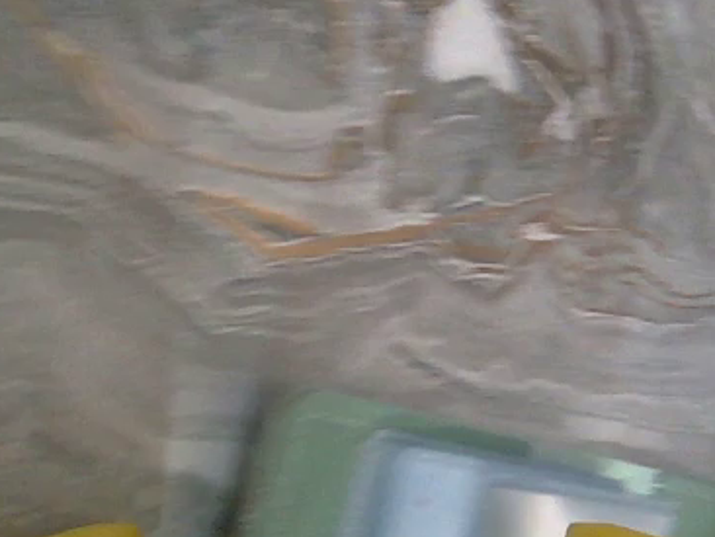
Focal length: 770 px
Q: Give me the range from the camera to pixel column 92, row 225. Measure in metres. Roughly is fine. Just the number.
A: 0.09
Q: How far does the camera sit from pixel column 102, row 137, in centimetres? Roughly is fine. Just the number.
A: 9
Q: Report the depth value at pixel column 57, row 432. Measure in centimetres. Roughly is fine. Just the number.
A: 9
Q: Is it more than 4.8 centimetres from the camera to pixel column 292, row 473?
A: Yes
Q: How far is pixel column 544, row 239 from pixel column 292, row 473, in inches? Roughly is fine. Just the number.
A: 3
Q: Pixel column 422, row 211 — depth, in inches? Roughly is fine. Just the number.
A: 5
